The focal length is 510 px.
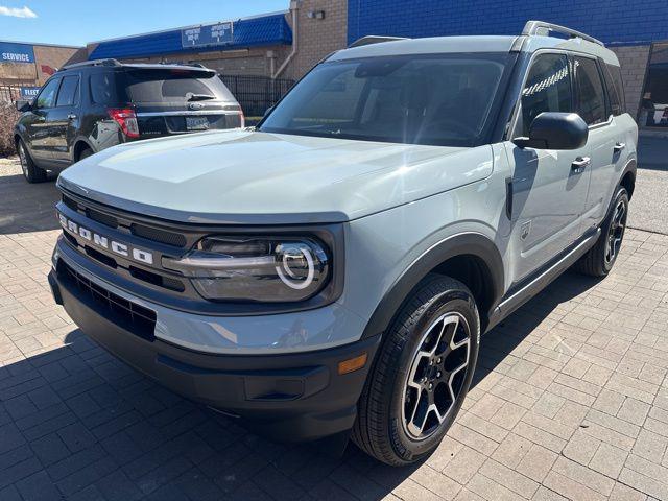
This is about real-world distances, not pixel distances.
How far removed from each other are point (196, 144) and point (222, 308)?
1.42 metres

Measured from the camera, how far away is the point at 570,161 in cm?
329

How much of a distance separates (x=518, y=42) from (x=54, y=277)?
2956 millimetres

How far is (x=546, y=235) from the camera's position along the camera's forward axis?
3213 mm

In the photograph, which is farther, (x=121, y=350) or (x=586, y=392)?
(x=586, y=392)

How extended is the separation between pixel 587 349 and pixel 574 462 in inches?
51.4

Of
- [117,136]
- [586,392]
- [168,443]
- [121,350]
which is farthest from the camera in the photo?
[117,136]

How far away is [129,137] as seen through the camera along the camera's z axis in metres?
6.32

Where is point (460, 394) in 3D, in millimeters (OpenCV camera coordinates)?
(661, 748, 2646)

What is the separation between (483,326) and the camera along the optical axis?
2838 millimetres

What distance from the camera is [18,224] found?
6.57 meters

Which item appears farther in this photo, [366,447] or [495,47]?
[495,47]

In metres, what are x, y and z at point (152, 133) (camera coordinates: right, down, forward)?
(-2.30, -1.49, 6.44)

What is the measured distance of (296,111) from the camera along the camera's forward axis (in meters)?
3.61

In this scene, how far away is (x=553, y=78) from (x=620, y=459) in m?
2.31

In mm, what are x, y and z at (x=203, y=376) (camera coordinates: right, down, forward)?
(-467, 449, 1811)

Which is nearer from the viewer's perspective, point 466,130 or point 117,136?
point 466,130

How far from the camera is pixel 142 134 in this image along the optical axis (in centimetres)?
638

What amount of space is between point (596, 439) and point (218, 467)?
1.94 m

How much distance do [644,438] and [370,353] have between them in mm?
1779

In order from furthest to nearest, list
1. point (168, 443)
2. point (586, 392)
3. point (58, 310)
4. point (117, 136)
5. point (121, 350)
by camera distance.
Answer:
point (117, 136) → point (58, 310) → point (586, 392) → point (168, 443) → point (121, 350)

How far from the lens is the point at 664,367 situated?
11.0 feet

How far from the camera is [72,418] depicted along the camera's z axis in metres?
2.77
